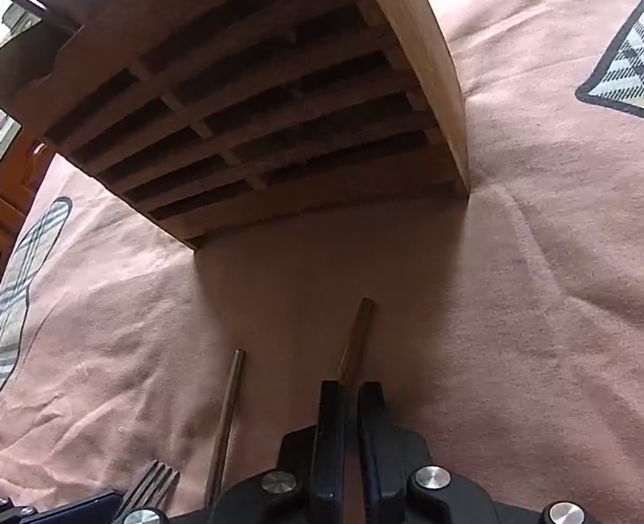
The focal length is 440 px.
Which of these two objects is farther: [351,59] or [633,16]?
[633,16]

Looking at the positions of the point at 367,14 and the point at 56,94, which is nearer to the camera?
the point at 367,14

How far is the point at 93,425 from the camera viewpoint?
0.631ft

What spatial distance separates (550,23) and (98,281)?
29.4cm

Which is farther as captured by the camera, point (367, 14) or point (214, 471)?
point (214, 471)

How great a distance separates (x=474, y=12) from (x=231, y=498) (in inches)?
9.41

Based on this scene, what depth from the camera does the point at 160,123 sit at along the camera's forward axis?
14.1 cm

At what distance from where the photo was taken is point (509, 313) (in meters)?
0.119

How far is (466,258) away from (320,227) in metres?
0.062

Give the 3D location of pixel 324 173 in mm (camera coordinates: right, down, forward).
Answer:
(1, -31, 155)

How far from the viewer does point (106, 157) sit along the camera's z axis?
0.162 m

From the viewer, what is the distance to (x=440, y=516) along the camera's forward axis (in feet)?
0.229

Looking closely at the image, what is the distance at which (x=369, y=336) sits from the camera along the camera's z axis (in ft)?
0.460

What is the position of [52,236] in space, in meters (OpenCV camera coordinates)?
(-0.251, -0.026, 0.355)

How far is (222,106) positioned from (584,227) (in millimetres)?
119

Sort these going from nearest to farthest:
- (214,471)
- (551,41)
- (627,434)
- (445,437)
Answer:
(627,434), (445,437), (214,471), (551,41)

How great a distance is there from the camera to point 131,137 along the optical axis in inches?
5.89

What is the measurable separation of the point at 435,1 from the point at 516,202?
0.524 ft

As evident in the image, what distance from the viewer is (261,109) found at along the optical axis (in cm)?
13.2

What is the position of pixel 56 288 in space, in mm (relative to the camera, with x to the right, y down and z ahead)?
(-201, 18, 289)

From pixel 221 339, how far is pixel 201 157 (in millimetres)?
72

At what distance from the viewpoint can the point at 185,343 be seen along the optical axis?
7.28 inches

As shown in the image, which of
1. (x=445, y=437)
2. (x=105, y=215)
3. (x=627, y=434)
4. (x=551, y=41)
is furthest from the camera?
(x=105, y=215)
